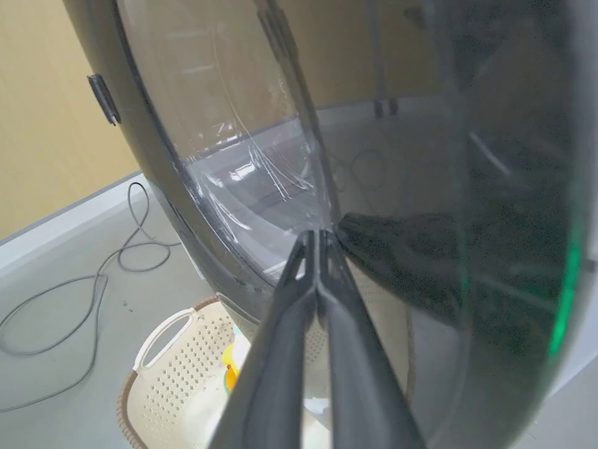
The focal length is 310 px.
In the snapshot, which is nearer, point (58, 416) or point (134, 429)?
point (134, 429)

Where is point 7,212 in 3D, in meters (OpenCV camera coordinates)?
(-0.818, -0.034, 0.855)

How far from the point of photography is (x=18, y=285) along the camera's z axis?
0.848m

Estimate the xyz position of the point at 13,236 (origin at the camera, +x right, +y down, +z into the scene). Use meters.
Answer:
(-0.832, 0.036, 0.892)

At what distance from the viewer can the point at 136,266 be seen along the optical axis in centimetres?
84.7

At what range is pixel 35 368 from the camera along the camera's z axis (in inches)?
25.51

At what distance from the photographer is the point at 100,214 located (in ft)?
3.488

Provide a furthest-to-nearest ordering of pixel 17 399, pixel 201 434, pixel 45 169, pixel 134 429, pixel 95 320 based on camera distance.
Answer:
pixel 45 169, pixel 95 320, pixel 17 399, pixel 201 434, pixel 134 429

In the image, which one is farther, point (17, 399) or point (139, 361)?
point (17, 399)

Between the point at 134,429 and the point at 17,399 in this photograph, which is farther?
the point at 17,399

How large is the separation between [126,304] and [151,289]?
2.45 inches

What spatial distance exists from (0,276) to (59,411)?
55.5 cm

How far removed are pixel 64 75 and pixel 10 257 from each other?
552mm

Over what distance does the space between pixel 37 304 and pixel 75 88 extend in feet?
1.969

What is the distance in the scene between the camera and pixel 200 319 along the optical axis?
0.532 meters

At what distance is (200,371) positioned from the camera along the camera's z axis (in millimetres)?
555

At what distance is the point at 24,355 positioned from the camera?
2.212 feet

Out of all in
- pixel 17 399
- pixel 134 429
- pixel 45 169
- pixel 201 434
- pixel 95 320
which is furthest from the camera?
pixel 45 169

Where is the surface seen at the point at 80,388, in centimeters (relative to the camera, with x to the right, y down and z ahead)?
(-43.3, 32.4, 60.4)

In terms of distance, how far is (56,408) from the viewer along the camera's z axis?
58.0cm

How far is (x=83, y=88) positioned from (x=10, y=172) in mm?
304

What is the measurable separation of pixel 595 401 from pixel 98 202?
1357 mm

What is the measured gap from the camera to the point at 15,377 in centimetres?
63.4
